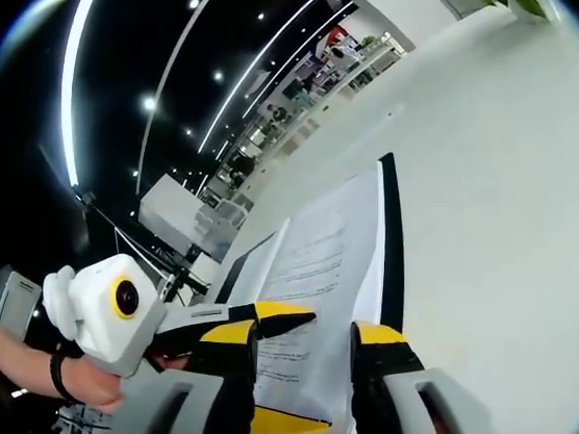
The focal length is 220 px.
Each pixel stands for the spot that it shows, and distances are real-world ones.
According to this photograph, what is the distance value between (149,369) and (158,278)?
0.627 m

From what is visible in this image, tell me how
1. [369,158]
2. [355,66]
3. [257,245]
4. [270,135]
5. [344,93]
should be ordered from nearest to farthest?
[369,158] → [257,245] → [344,93] → [355,66] → [270,135]

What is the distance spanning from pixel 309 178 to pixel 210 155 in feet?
16.915

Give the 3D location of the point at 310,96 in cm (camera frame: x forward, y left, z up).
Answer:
(298.3, -30.5, 184.5)

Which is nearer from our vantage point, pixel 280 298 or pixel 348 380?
pixel 348 380

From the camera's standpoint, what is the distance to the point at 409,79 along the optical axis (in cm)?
38.4

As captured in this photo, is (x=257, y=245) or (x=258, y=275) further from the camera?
(x=257, y=245)

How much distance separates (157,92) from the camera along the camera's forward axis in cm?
235.8

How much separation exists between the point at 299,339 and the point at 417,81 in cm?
49.9

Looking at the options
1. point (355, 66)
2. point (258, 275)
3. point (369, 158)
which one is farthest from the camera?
point (355, 66)

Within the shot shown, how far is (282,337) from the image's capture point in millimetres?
179

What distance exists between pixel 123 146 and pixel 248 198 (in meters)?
2.380

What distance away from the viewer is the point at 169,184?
453.3 cm

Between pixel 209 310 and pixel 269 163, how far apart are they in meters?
2.703

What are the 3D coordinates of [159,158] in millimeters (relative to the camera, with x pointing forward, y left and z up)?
(4031, 2788, 1284)

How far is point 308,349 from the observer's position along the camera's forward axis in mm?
142

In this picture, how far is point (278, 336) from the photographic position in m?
0.184

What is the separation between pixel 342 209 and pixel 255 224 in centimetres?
45.3

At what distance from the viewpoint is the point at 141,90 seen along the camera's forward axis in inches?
85.43

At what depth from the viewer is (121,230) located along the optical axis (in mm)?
538

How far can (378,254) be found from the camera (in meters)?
0.157

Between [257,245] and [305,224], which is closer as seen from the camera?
[305,224]

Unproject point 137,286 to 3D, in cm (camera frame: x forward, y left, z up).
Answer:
(12.0, 10.5, -4.6)
